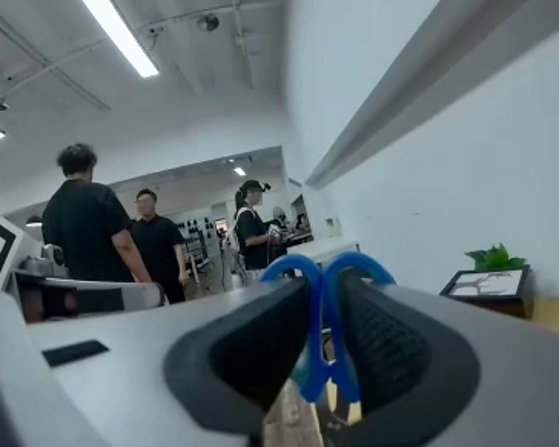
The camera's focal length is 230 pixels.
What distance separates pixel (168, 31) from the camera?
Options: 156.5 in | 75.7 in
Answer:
75.7 in
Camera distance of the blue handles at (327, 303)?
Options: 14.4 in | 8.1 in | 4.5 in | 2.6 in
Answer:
4.5 in
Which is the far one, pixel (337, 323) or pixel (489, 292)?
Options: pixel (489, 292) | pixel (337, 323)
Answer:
pixel (489, 292)
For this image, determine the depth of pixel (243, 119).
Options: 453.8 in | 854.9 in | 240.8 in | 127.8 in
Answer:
127.8 in
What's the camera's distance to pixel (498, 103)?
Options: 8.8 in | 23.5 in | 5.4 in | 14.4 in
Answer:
14.4 in
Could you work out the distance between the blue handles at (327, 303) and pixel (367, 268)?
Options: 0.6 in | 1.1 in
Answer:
1.1 in
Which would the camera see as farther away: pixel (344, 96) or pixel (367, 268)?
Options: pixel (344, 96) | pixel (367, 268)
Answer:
pixel (344, 96)
